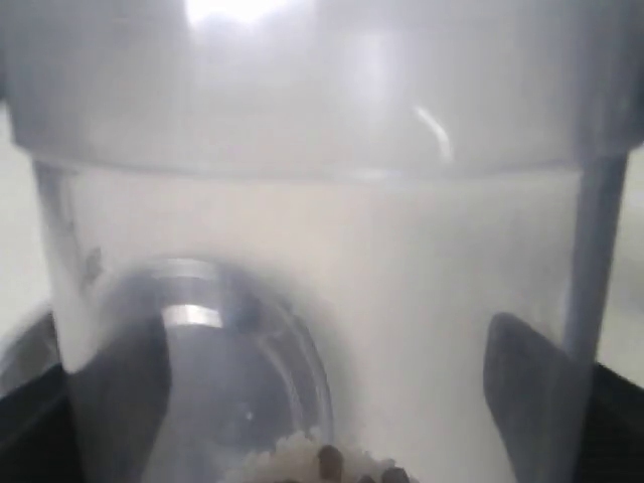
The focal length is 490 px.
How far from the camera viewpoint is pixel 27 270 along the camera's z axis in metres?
0.45

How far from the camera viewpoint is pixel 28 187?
53.2 centimetres

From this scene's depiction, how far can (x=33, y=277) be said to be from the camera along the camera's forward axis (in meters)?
0.44

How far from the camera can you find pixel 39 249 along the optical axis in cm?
46.7

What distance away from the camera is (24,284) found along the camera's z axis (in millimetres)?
438
